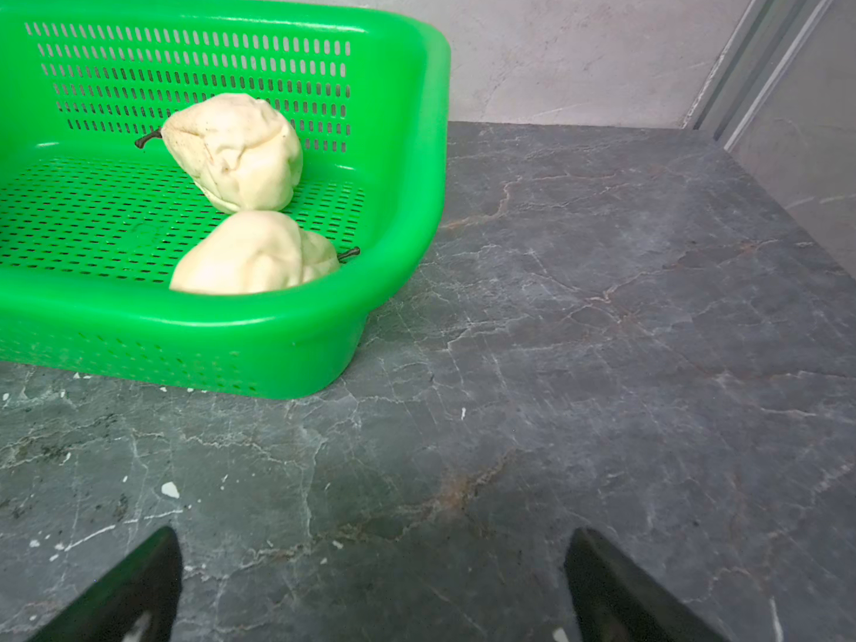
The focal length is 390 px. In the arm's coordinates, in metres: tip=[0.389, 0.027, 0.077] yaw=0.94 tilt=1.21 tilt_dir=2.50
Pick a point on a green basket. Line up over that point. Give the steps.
Green basket: pixel (1, 92)
Going straight down, the gripper lands at: (382, 601)
Error right in the image ≈ -0.300 m
Error up in the image ≈ 0.299 m
Image right, in the arm's axes = (cos(yaw), sin(yaw)) = (cos(0.94), sin(0.94)) = (0.590, 0.808)
Image up, in the arm's axes = (-sin(yaw), cos(yaw)) = (-0.808, 0.590)
Move = error right * image right + error up * image up = -0.300 * (0.590, 0.808) + 0.299 * (-0.808, 0.590) = (-0.419, -0.066) m
Target = tip + move = (0.389, 0.027) + (-0.419, -0.066) = (-0.030, -0.039) m
Distance to move = sqrt((-0.419)^2 + (-0.066)^2) = 0.424 m
Lined up already (within 0.02 m)? 0.424 >= 0.02, so no
